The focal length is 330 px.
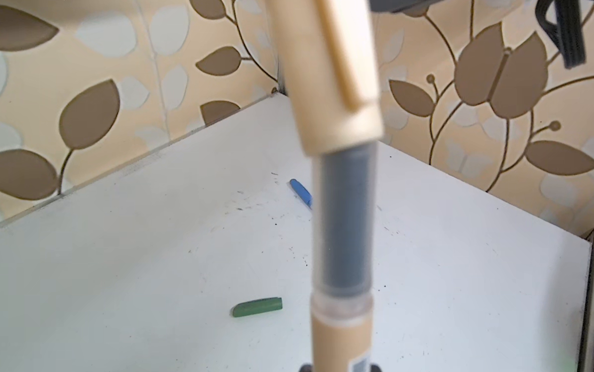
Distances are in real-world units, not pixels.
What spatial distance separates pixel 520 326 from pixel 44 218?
66.8 cm

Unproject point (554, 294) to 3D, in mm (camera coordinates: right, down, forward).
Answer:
(363, 143, 418)

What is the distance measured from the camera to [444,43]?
1.917ft

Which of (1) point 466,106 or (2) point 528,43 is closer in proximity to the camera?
(2) point 528,43

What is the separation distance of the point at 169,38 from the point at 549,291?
28.03 inches

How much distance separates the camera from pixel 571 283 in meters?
0.430

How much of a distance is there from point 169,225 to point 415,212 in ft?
1.255

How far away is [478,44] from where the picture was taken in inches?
21.40

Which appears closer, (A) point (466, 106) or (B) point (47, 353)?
(B) point (47, 353)

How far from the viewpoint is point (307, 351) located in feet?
1.228

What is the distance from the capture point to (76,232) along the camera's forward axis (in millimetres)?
506

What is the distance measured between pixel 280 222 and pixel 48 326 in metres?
0.290

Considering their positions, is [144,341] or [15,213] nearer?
[144,341]

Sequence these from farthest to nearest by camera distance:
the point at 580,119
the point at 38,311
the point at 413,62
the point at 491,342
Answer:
the point at 413,62 > the point at 580,119 > the point at 38,311 > the point at 491,342

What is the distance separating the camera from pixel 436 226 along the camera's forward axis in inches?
20.05

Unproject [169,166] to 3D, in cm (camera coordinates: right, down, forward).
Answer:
(-21.5, -3.1, 61.6)

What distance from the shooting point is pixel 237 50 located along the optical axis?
0.732 metres

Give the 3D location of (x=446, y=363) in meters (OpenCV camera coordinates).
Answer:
(0.174, 0.191, 0.358)

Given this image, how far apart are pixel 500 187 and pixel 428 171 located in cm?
15.6

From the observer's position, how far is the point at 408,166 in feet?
2.048

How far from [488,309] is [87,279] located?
0.516 meters

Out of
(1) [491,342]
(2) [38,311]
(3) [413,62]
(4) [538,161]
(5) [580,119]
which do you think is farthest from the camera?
(3) [413,62]

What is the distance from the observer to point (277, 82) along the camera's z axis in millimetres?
858
